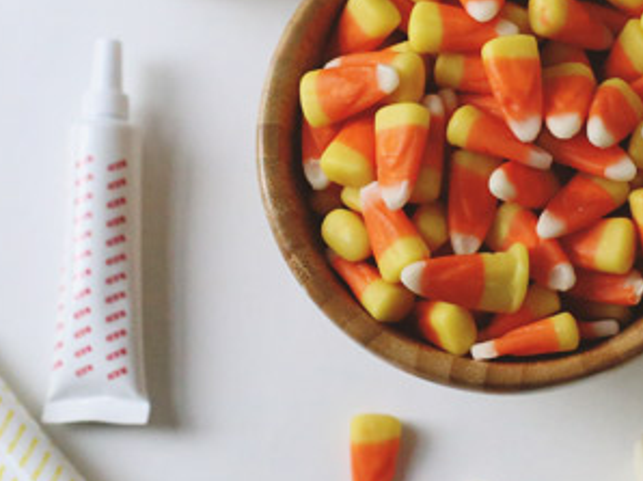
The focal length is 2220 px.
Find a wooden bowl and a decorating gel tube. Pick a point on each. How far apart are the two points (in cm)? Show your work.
Wooden bowl: at (311, 55), depth ≈ 53.8 cm
Decorating gel tube: at (102, 264), depth ≈ 56.9 cm
Gap across the image ≈ 7.7 cm
Depth gap = 56.9 − 53.8 = 3.1 cm
Total distance = √(gap across the image² + depth gap²) = √(7.7² + 3.1²) = 8.3 cm
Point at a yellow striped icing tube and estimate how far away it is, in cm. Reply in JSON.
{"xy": [16, 464], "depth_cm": 56.7}
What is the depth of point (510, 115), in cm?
52.8
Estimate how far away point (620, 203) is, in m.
0.54
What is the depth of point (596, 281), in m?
0.53
